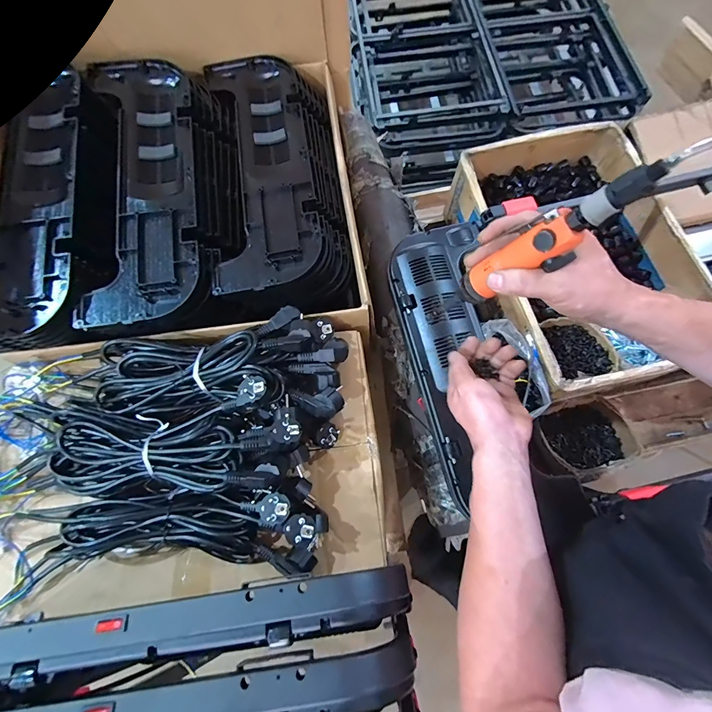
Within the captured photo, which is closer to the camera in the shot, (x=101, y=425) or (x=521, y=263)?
(x=521, y=263)

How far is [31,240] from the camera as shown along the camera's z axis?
0.50 meters

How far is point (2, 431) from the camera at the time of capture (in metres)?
0.50

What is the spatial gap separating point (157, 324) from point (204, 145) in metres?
0.32

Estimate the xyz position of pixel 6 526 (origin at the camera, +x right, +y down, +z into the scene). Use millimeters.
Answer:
(-464, 227, 468)

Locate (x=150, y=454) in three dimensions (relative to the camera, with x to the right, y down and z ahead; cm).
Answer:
(-25.4, 12.1, 43.6)

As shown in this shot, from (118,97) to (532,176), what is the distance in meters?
0.82

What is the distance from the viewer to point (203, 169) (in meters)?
0.57

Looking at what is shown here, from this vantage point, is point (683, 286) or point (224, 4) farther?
point (683, 286)

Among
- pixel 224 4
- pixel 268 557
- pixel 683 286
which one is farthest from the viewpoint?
pixel 683 286

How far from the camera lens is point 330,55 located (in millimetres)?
691

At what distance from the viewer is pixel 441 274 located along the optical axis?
57.3 cm

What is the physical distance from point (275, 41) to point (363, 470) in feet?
2.50

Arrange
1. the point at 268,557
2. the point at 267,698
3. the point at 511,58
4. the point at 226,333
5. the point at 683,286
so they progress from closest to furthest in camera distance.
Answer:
1. the point at 267,698
2. the point at 268,557
3. the point at 226,333
4. the point at 683,286
5. the point at 511,58

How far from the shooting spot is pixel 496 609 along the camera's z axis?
0.33 m

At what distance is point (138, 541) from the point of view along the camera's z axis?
434mm

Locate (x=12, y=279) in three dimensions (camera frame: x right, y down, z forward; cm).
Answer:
(-47.7, -10.6, 49.0)

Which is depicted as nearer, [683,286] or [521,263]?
[521,263]

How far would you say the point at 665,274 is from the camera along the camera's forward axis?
69.5 centimetres

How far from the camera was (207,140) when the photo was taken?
600 millimetres

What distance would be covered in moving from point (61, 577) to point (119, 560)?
73 millimetres

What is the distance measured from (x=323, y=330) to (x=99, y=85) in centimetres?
59.4

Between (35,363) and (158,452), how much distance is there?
269mm
